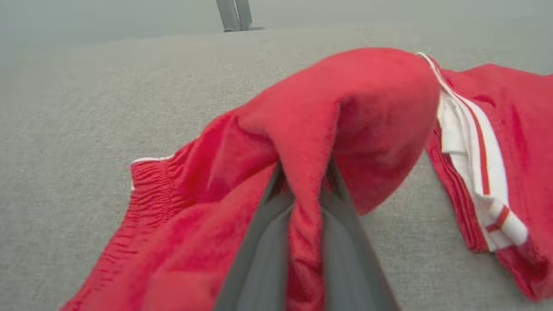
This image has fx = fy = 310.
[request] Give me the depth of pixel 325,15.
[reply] 26.7 in
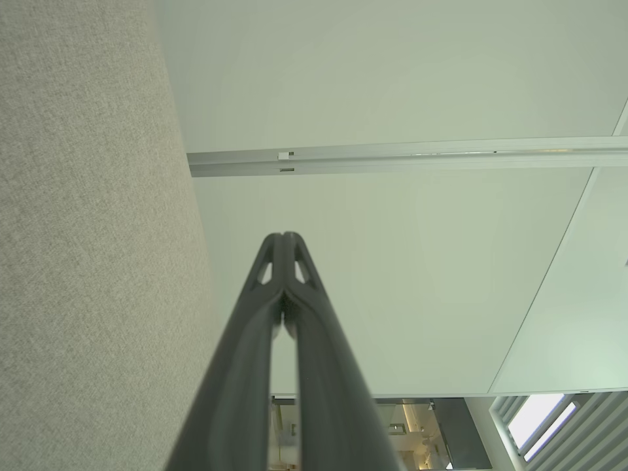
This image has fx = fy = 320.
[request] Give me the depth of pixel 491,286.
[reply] 38.3 in
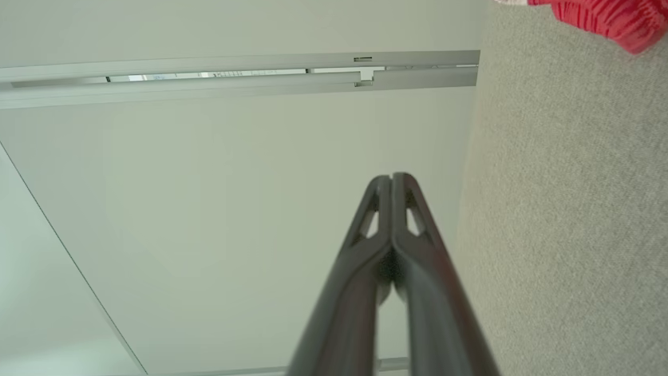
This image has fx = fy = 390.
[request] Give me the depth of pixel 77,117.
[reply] 31.3 in
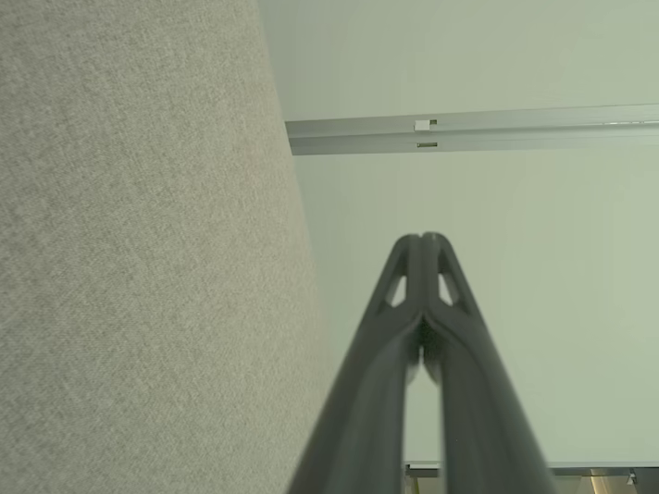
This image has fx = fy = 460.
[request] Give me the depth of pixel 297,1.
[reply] 25.7 in
